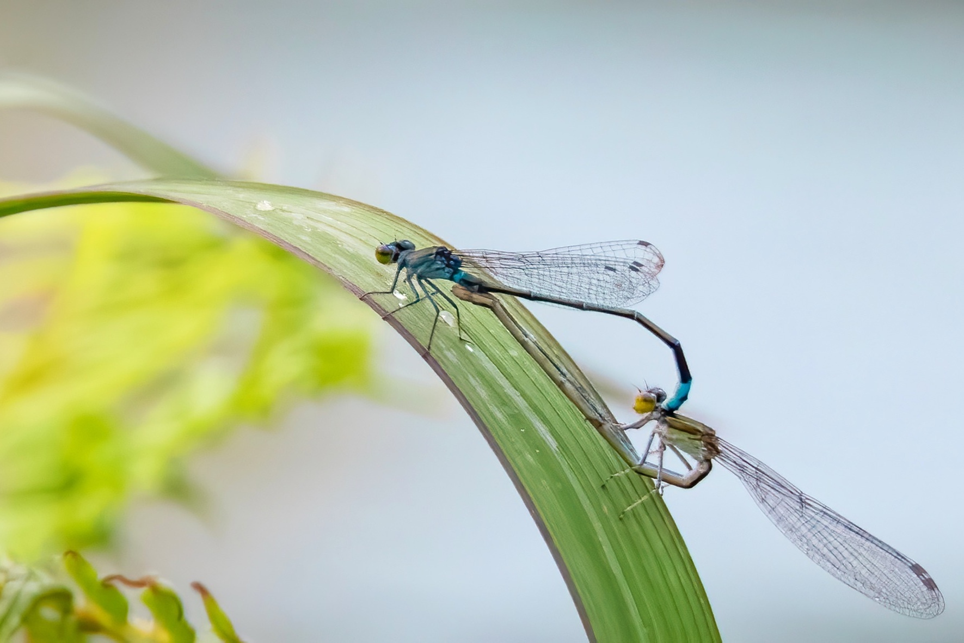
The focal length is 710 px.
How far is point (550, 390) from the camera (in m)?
0.043
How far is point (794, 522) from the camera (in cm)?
5.4
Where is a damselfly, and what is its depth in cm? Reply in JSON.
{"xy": [757, 479], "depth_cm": 5.5}
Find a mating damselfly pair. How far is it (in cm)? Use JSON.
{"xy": [669, 430], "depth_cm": 5.5}
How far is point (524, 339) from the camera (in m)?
0.045
